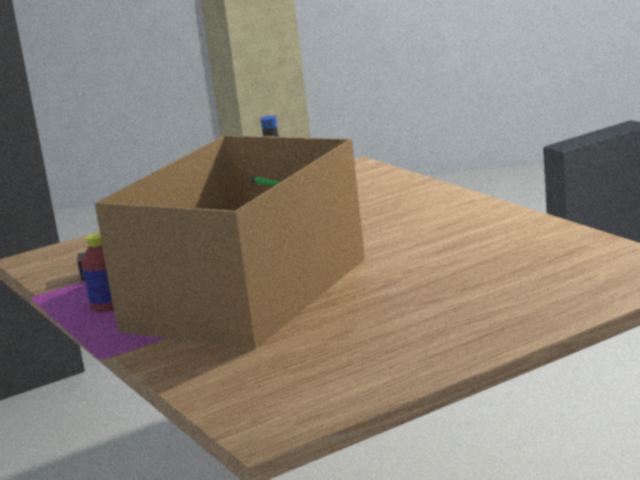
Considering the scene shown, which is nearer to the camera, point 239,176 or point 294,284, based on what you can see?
point 294,284

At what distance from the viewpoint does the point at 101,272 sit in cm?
202.5

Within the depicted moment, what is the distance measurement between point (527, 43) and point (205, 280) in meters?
2.93

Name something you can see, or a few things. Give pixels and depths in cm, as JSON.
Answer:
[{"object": "bottle", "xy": [96, 275], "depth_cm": 202.7}]

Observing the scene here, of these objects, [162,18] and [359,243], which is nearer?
[359,243]

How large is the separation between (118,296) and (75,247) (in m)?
0.49

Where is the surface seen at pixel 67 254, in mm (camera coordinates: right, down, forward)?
(-489, 28, 2354)

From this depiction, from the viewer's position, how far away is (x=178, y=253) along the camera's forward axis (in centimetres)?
184.3

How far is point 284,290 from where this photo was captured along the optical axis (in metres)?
1.90

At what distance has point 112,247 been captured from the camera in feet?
6.24

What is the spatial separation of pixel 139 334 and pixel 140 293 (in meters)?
0.07

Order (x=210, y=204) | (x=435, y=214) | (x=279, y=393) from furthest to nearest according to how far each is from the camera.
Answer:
(x=435, y=214) → (x=210, y=204) → (x=279, y=393)

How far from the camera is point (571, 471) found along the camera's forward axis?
2.57m

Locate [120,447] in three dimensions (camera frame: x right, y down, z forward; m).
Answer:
(-0.475, 0.494, 2.898)

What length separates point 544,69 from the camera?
4.53 metres

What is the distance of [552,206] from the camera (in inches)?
138.32

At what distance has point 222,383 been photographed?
174.1 centimetres

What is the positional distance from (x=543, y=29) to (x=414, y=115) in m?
0.57
